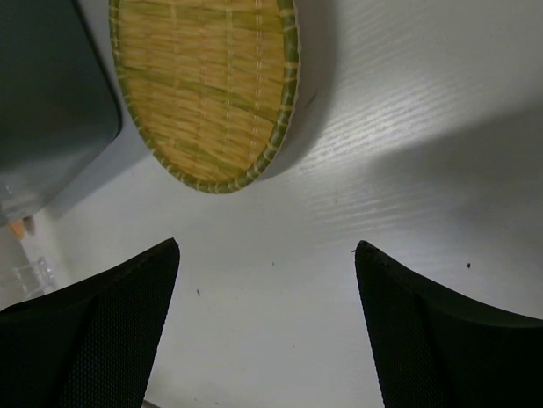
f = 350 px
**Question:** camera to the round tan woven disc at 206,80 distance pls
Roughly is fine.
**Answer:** 9 in

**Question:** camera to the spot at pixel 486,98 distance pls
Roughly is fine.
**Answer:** 5 in

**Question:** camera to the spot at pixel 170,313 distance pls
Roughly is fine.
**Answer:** 16 in

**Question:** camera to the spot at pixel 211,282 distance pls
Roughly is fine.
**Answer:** 13 in

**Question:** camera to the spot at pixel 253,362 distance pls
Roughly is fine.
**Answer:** 13 in

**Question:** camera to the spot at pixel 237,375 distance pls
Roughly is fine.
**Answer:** 14 in

